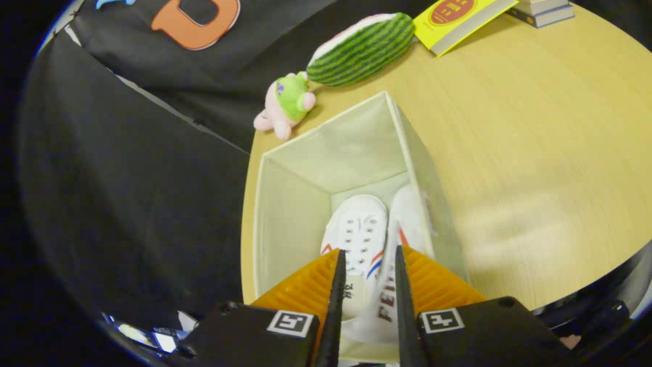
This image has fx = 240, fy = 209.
straight-line distance the spot at pixel (x=344, y=141) to the table at (x=550, y=131): 30.5 cm.
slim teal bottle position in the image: Not visible.
3D distance between the spot at pixel (x=351, y=84) and the spot at pixel (x=496, y=31): 40.0 cm.
